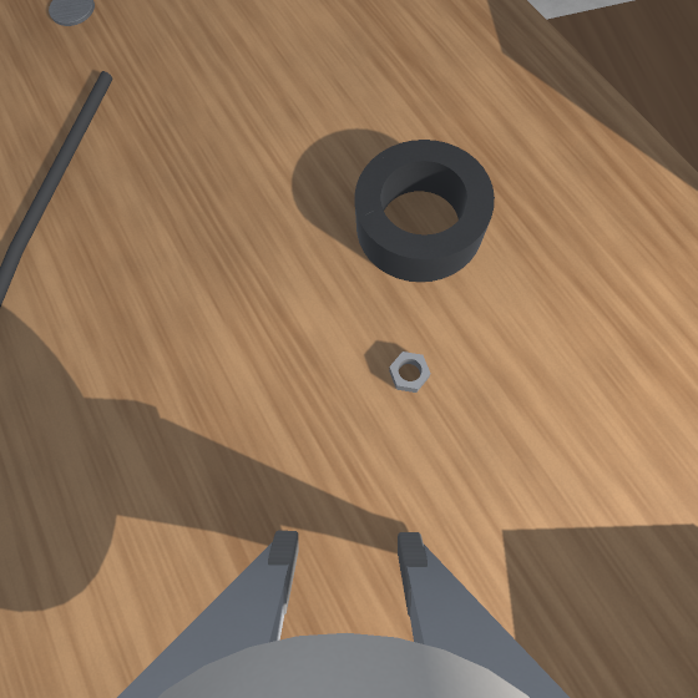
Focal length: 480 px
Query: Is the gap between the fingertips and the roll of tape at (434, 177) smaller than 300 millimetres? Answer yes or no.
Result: Yes
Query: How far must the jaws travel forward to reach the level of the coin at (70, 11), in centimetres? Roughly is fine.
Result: 11 centimetres
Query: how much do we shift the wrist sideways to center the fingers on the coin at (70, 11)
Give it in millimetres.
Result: Left by 140 millimetres
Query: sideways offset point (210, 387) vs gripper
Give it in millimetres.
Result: Left by 52 millimetres
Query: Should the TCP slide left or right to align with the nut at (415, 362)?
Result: Right
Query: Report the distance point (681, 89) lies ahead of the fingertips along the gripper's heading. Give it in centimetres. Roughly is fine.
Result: 8 centimetres
